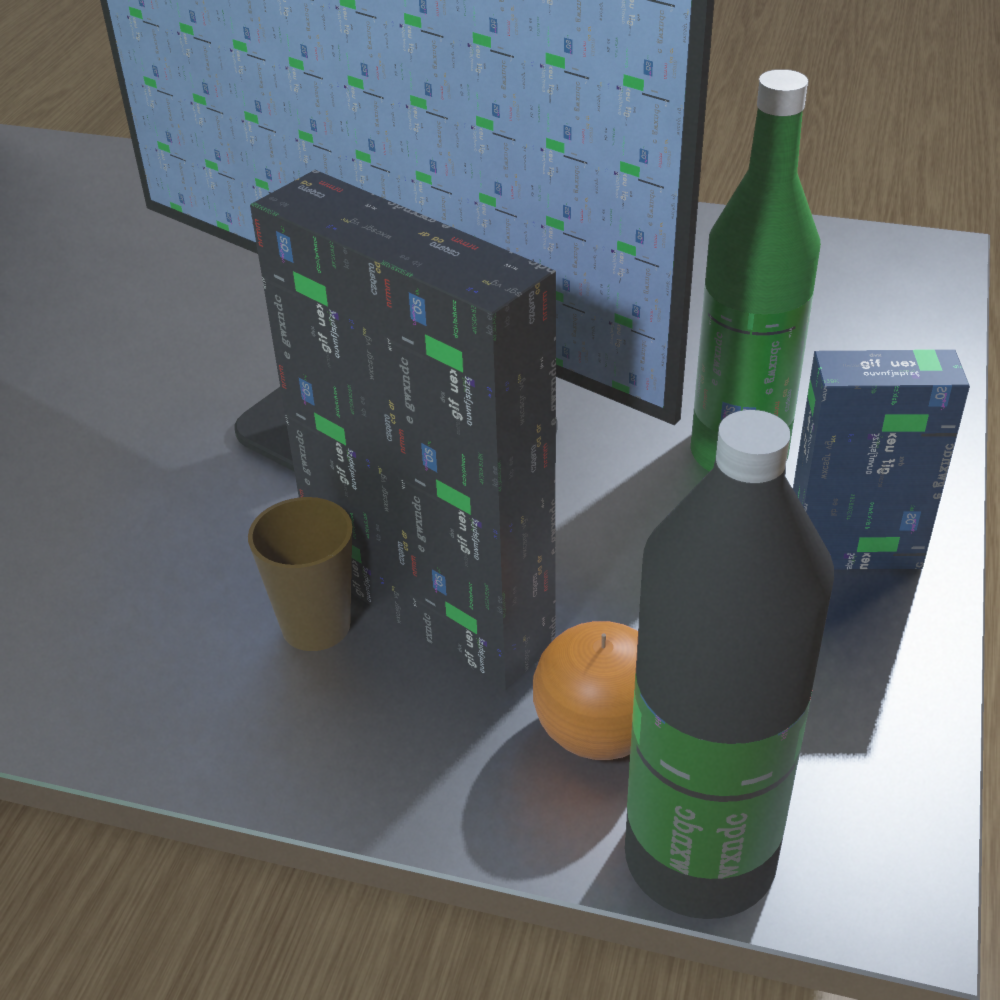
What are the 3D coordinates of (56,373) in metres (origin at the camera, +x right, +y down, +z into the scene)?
(-0.378, -0.108, 1.149)

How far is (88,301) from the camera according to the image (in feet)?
4.039

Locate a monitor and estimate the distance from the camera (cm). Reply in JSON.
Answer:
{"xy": [450, 142], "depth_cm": 85.9}

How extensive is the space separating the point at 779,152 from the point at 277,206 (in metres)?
0.327

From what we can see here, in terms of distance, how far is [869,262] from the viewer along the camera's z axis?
1.246m

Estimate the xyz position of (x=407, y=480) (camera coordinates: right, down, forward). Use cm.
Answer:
(-5.6, -1.2, 81.6)

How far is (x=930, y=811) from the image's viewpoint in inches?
31.37

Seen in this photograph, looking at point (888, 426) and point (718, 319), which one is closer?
point (888, 426)

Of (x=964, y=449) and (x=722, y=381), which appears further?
(x=964, y=449)

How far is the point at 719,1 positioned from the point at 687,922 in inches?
120.05

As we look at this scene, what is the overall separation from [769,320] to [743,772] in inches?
14.78

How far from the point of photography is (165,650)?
90.8 cm

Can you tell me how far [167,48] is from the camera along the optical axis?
3.209ft

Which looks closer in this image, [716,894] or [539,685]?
[716,894]

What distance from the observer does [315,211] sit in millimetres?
761

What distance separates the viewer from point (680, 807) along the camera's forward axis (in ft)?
2.259

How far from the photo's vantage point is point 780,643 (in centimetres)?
60.1

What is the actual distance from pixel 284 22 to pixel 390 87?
92mm
